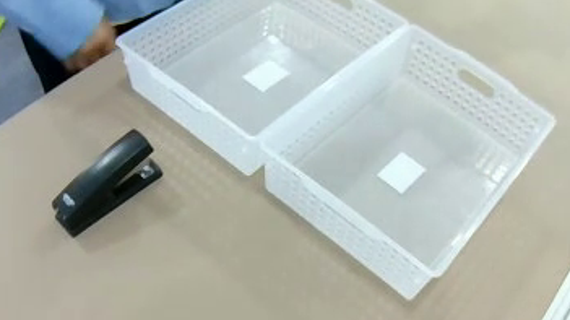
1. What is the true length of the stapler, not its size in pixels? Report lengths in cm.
about 11.6 centimeters
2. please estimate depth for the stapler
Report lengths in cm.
about 56.1 centimeters
